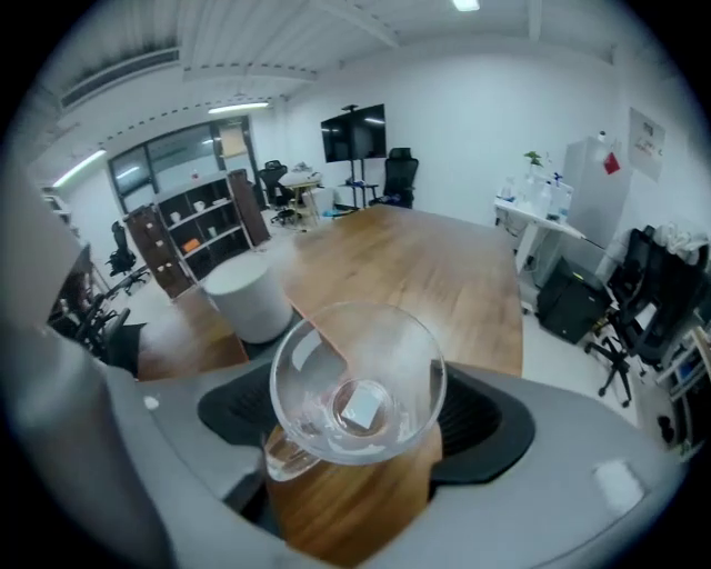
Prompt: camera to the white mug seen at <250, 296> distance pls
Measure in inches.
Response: 5.3 in

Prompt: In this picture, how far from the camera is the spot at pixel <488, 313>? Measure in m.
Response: 0.211 m

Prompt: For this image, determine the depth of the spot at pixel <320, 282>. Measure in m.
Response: 0.298 m

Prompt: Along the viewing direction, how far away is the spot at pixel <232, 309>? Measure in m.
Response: 0.134 m

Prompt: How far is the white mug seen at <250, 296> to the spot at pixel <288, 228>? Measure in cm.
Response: 276.2 cm

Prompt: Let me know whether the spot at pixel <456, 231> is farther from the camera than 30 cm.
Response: yes

